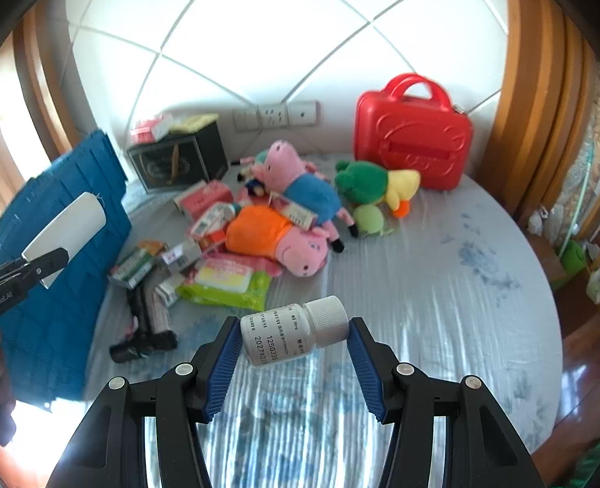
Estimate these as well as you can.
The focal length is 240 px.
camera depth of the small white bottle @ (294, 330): 102 millimetres.
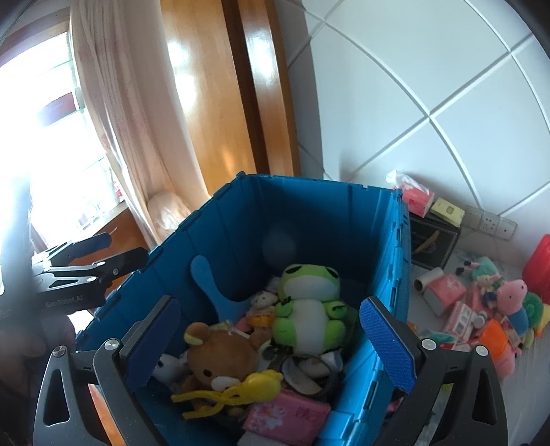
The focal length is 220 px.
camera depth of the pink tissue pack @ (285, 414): 227 millimetres.
